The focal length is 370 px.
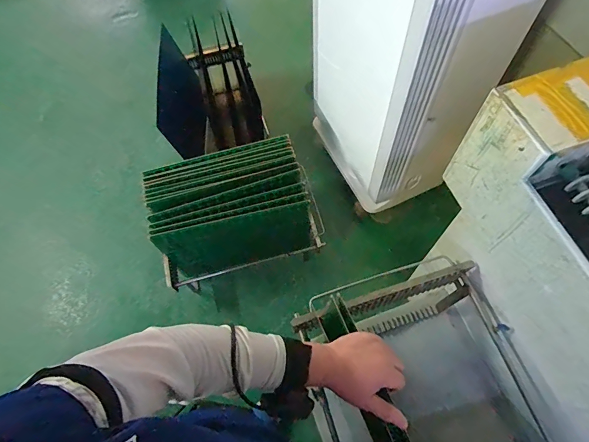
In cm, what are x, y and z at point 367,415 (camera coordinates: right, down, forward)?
(10.2, 27.3, 52.1)

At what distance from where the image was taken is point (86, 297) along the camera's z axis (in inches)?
63.91

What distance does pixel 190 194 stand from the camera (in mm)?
1348

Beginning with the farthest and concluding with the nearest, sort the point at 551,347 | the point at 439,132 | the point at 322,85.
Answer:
the point at 322,85 > the point at 439,132 > the point at 551,347

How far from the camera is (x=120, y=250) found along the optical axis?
168.8cm

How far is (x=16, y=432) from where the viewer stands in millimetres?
261

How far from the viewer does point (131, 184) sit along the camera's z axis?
181.8cm

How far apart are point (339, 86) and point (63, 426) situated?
1.495 m

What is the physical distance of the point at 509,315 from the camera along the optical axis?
0.776 m

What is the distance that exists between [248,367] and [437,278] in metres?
0.521

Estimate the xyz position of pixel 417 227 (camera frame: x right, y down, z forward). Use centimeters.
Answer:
(57.9, 2.9, 174.0)

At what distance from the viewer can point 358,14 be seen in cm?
133.2

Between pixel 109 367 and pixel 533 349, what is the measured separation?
76.1 centimetres

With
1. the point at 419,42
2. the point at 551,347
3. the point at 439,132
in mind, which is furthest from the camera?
the point at 439,132

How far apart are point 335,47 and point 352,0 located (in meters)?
0.176

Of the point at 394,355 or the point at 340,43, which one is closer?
the point at 394,355

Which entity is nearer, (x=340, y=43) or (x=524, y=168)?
(x=524, y=168)

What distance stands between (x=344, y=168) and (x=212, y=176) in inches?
24.96

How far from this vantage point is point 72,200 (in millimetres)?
1786

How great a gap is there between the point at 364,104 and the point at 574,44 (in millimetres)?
740

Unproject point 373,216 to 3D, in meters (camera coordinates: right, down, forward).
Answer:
(0.376, -0.021, 1.762)

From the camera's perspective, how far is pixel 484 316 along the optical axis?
0.825m

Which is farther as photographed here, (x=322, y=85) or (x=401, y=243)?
(x=401, y=243)
